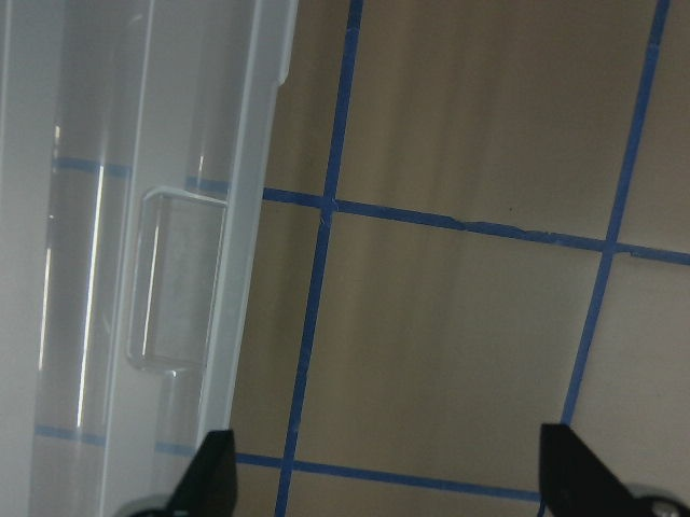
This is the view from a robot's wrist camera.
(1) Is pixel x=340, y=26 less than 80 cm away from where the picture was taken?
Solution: Yep.
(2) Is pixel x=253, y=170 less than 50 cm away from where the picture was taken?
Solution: Yep.
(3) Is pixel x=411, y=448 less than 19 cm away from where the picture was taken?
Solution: Nope.
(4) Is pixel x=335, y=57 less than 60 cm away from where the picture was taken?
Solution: Yep.
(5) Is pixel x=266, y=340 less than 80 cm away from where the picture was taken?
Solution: Yep.
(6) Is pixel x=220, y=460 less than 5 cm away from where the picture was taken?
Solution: Nope.
